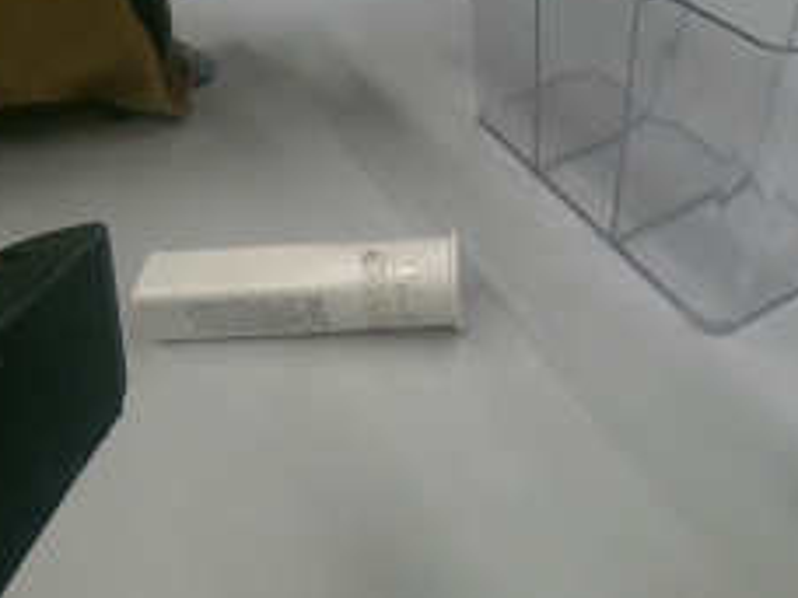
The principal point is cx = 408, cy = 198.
Question: x, y, z in centimeters of the tube relative to the camera (x right, y down, z forward)?
Answer: [-2.9, 2.5, 20.0]

